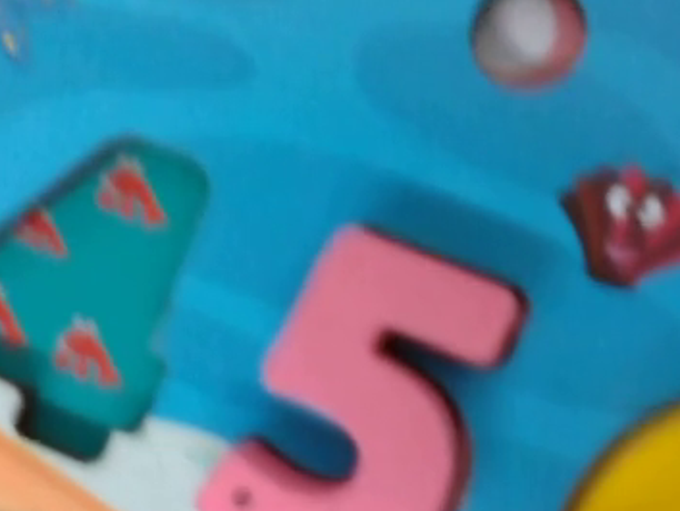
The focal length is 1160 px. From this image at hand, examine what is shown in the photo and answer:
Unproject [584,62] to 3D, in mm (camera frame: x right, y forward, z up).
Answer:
(28, 136, 22)

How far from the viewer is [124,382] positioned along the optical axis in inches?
5.76

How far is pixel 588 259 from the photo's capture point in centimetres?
13.7

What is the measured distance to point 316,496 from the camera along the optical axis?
14.0cm

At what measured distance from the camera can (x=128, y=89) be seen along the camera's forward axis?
14.5 cm

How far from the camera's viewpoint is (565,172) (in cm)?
13.7

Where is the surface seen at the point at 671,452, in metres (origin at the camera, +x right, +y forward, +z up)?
(0.038, 0.133, -0.023)

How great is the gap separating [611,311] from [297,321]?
0.122 ft

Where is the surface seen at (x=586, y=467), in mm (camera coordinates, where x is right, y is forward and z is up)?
(29, 138, -25)

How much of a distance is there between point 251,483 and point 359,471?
0.044ft

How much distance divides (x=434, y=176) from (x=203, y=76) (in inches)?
1.21

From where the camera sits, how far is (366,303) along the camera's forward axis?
0.455ft

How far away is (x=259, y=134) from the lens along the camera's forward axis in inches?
5.60

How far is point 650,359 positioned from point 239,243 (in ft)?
0.168

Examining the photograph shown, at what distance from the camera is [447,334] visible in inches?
5.40

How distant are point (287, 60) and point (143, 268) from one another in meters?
0.031

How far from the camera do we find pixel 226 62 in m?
0.143
